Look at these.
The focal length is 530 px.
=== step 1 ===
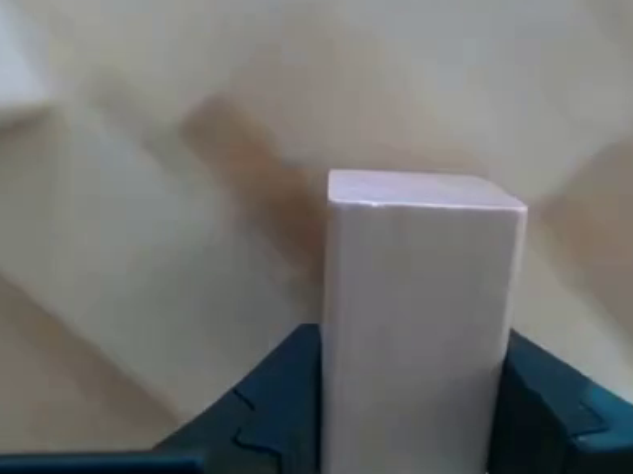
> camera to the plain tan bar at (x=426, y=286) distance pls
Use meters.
approximately 0.078 meters
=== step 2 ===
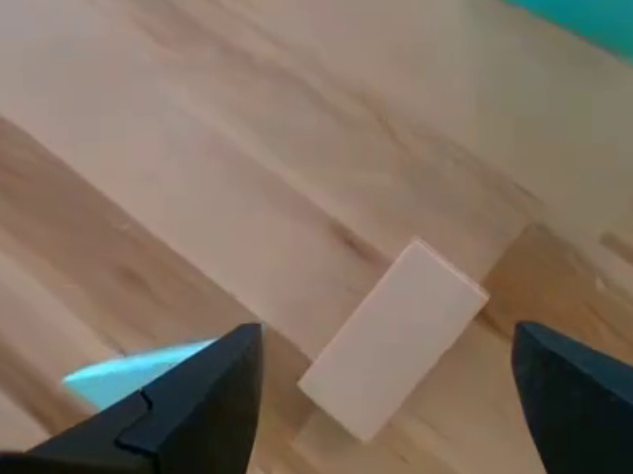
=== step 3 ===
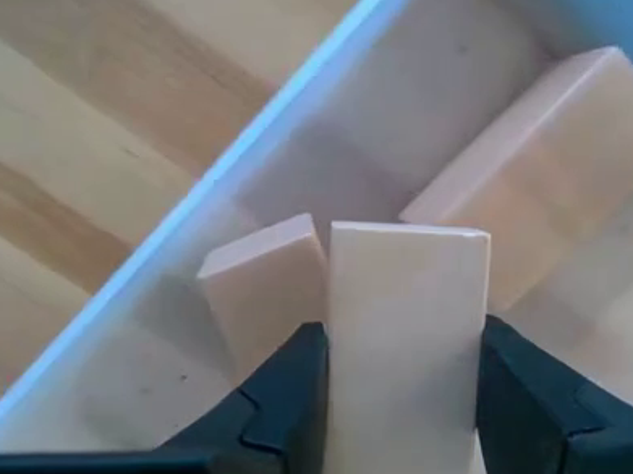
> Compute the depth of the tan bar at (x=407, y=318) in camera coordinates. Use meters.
approximately 0.094 meters
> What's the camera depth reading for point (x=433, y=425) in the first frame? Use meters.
approximately 0.083 meters
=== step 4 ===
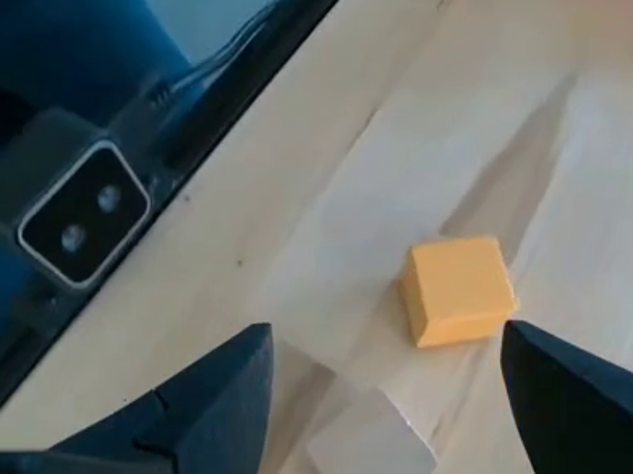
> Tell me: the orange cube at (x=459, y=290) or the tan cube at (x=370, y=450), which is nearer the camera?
the tan cube
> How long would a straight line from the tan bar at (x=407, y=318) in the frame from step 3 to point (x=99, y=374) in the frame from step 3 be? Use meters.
approximately 0.107 meters
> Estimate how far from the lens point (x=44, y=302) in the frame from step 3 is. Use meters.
approximately 0.152 meters
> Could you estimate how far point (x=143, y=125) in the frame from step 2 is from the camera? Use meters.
approximately 0.198 meters
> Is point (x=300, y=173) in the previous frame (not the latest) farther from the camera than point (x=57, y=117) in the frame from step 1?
yes
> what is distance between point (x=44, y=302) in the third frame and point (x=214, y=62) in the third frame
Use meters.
approximately 0.083 meters
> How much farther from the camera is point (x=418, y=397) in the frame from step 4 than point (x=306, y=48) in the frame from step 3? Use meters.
0.042 meters
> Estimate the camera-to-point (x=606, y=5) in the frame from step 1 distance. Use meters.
approximately 0.107 meters
